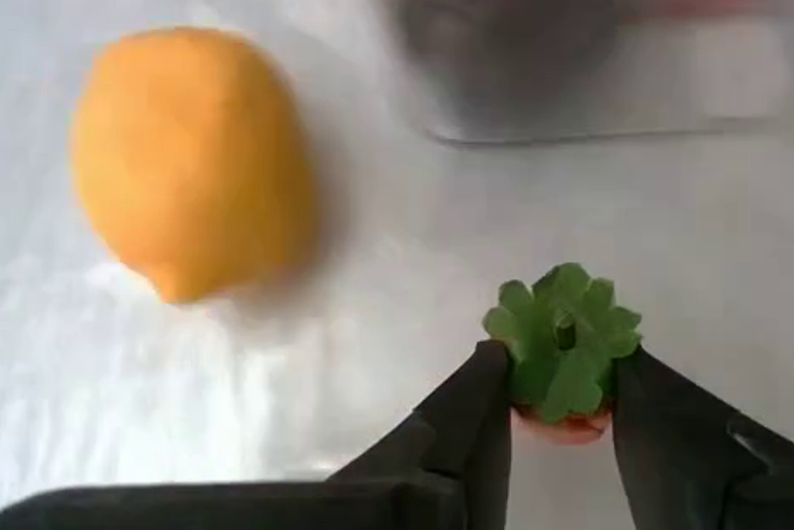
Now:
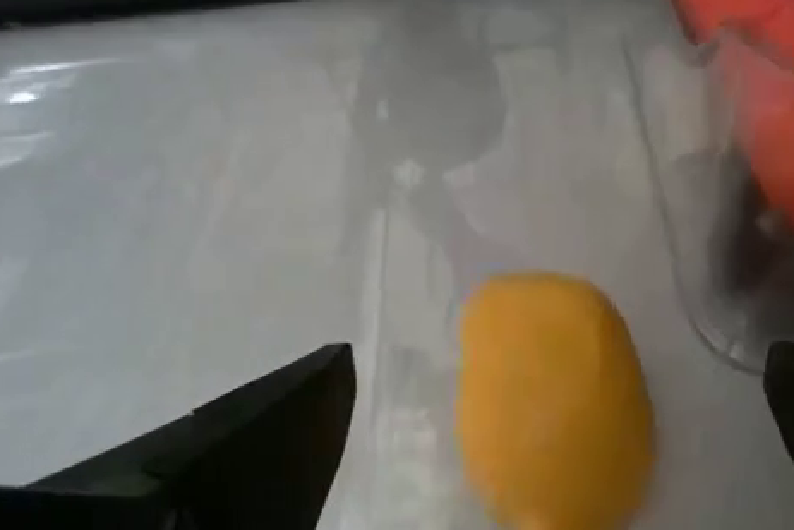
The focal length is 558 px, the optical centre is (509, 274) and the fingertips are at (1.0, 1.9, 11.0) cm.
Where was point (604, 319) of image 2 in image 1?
[233, 80]
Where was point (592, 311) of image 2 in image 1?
[221, 70]
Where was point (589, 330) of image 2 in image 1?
[211, 90]
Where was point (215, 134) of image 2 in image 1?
out of view
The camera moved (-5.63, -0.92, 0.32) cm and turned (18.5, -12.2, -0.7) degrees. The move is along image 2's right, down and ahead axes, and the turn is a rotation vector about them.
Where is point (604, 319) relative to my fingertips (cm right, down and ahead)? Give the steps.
Same point in image 1: (233, 80)
Lens distortion: small
With the camera's turn undone = (233, 80) rotated by (-18.5, 12.2, 0.7) degrees = (381, 273)
Parallax in x = 381 - 604 = -223 px
Pixels from centre = 381 - 509 = -128 px
Depth = (focal length · move right - pixels from centre · move ahead) / parallax = (558 · (-5.63) - (-128) · 0.32) / (-223) = (-3141.54 - (-40.96)) / (-223) = -3100.58 / (-223) = 13.9 cm
Right of the camera = (x - centre x) · depth / focal length = (604 - 509) · 13.9 / 558 = 2.4 cm
Down from the camera = (y - centre y) · depth / focal length = (319 - 274) · 13.9 / 558 = 1.1 cm
Offset = (right, down, depth) - fingertips = (2.4, 1.1, 13.9) - (1.0, 1.9, 11.0) = (1.4, -0.8, 2.9) cm
Between the fingers? no
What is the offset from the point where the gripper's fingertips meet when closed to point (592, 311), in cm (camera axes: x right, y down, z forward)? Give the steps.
Same point in image 1: (221, 70)
Lens distortion: small
With the camera's turn undone = (221, 70) rotated by (-18.5, 12.2, 0.7) degrees = (372, 265)
Parallax in x = 372 - 592 = -220 px
Pixels from centre = 372 - 509 = -137 px
Depth = (focal length · move right - pixels from centre · move ahead) / parallax = (558 · (-5.63) - (-137) · 0.32) / (-220) = (-3141.54 - (-43.84)) / (-220) = -3097.7 / (-220) = 14.1 cm
Right of the camera = (x - centre x) · depth / focal length = (592 - 509) · 14.1 / 558 = 2.1 cm
Down from the camera = (y - centre y) · depth / focal length = (311 - 274) · 14.1 / 558 = 0.9 cm
Offset = (right, down, depth) - fingertips = (2.1, 0.9, 14.1) - (1.0, 1.9, 11.0) = (1.1, -1.0, 3.1) cm
Between the fingers? no
